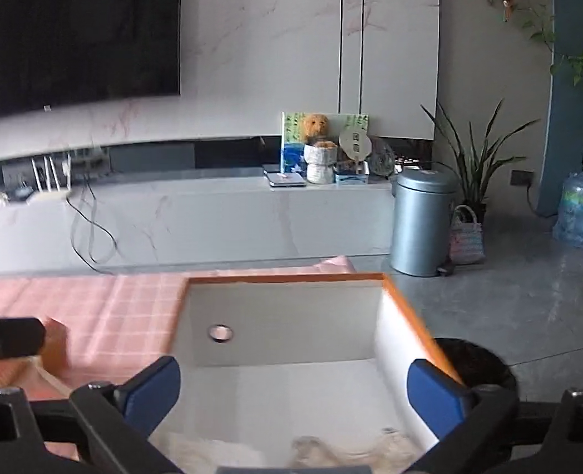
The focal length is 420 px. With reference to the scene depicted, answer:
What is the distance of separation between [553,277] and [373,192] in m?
0.92

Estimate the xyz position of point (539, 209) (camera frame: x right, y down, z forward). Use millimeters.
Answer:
(1439, -180, 2123)

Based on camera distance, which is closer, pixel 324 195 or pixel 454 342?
pixel 454 342

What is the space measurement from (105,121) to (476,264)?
1767 millimetres

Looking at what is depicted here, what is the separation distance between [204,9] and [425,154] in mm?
1221

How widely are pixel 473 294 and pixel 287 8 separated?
4.647ft

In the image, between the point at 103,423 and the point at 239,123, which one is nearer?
the point at 103,423

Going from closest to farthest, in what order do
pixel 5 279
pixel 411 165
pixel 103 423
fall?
1. pixel 103 423
2. pixel 5 279
3. pixel 411 165

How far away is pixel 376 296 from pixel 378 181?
1.37 metres

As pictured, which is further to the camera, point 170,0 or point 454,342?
point 170,0

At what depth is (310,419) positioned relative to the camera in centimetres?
38.2

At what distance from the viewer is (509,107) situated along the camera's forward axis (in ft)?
6.26

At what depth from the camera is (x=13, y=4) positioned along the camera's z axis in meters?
1.32

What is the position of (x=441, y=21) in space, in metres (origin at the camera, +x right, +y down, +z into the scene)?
(0.718, -1.052, 1.733)

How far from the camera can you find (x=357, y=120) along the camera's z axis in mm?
1818

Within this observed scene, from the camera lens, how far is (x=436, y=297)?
1.49 m

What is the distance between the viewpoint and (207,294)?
0.42 metres

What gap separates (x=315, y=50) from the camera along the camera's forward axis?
170.9 cm

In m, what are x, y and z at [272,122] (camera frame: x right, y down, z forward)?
(-0.082, -0.506, 1.797)

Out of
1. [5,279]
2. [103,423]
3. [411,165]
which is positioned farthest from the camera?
[411,165]

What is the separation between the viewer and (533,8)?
1718mm

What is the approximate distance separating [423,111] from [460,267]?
75.6 cm

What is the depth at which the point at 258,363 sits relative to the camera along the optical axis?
459 millimetres
